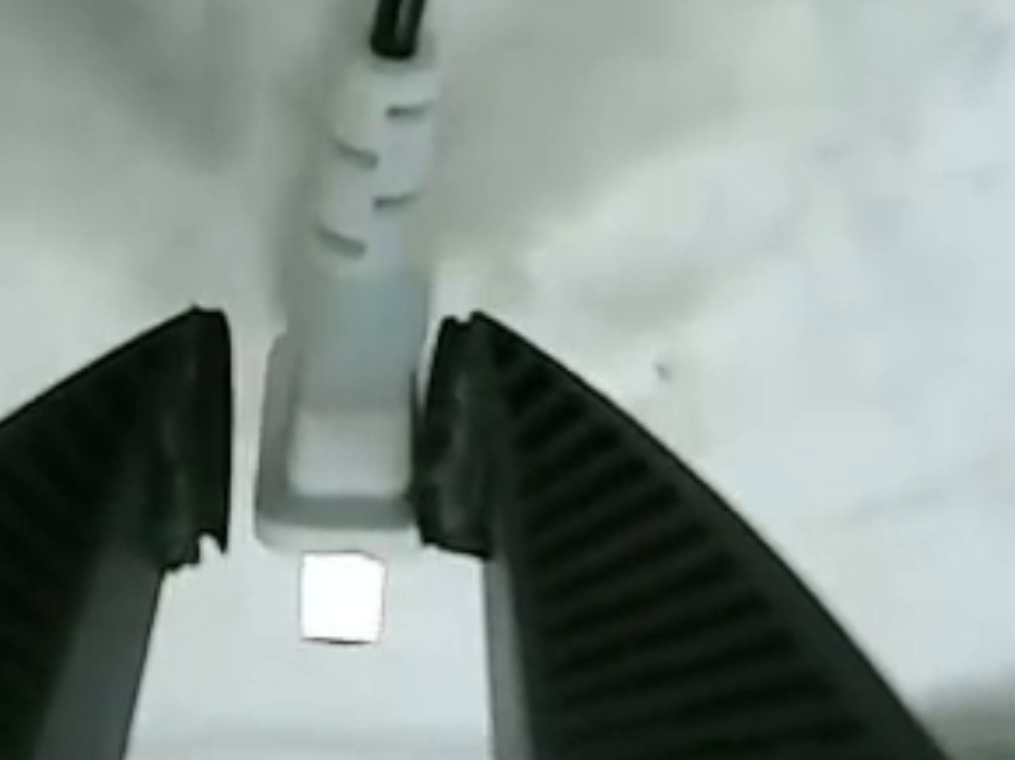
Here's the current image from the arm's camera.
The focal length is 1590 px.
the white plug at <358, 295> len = 40 mm.
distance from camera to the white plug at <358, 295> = 125 mm.
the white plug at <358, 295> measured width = 11 mm.
